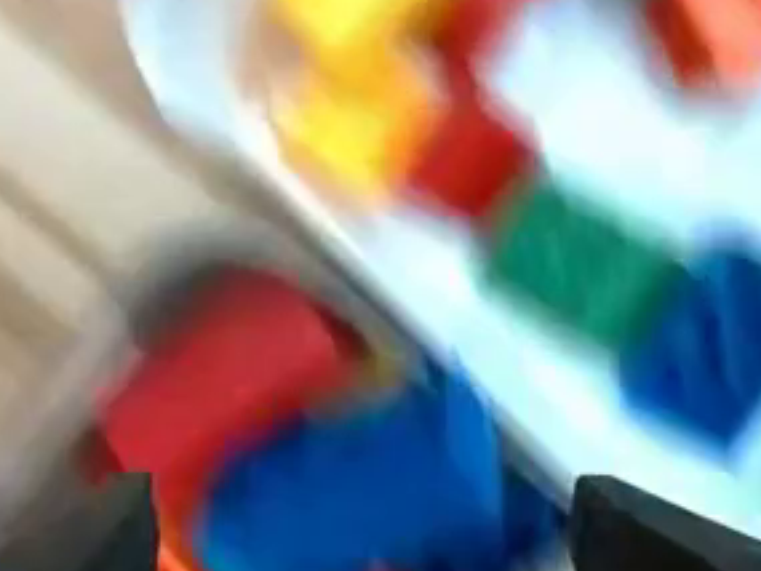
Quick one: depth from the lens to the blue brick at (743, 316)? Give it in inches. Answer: 8.5 in
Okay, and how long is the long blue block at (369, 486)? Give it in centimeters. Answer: 6.8 cm
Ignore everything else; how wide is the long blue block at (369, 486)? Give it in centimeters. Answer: 3.3 cm
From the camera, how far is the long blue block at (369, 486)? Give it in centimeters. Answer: 18.1 cm
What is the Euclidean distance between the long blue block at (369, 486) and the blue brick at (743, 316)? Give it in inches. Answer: 4.3 in
